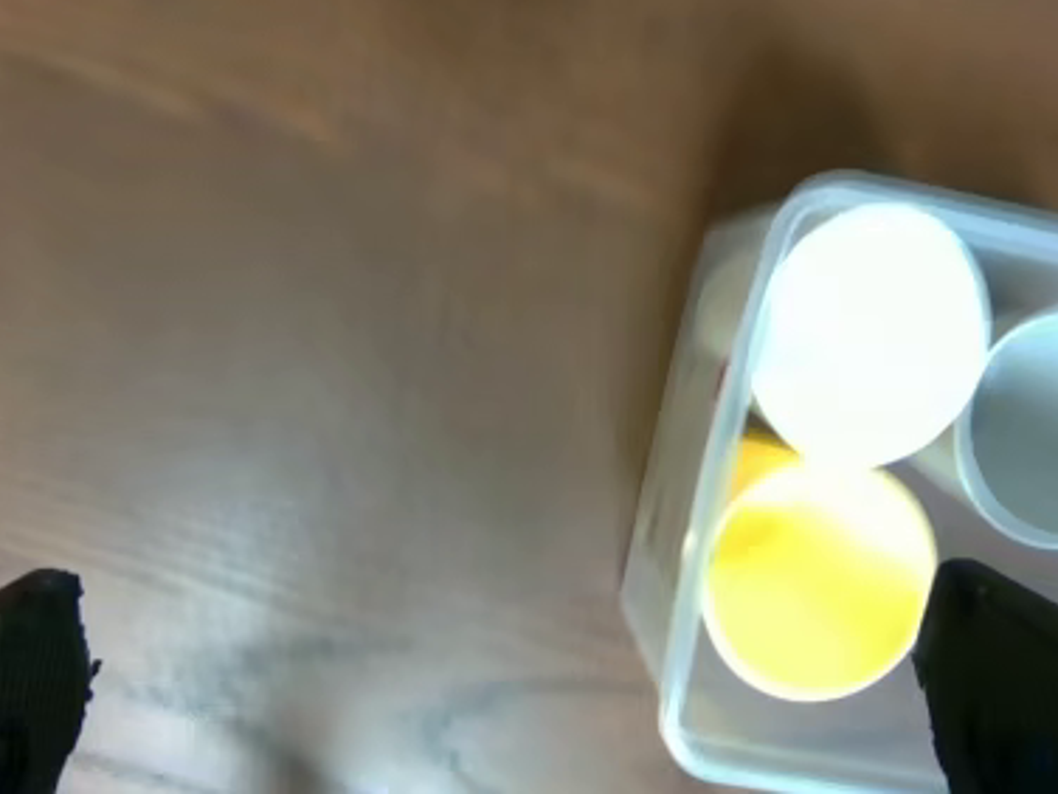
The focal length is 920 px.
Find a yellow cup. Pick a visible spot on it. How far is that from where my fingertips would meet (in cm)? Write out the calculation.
Where the fingertips would meet: at (476, 613), depth ~ 9.5 cm
Yellow cup: at (820, 572), depth ~ 30.7 cm
Ahead = object depth - fingertip depth = 30.7 - 9.5 = 21.2 cm
Right of the fingertips ~ 11.4 cm
Down from the fingertips ~ 6.2 cm
Distance = sqrt(ahead**2 + right**2 + down**2) = sqrt(21.2**2 + 11.4**2 + 6.2**2) = 24.9 cm
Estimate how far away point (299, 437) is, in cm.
35.4
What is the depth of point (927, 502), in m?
0.38
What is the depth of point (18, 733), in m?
0.08
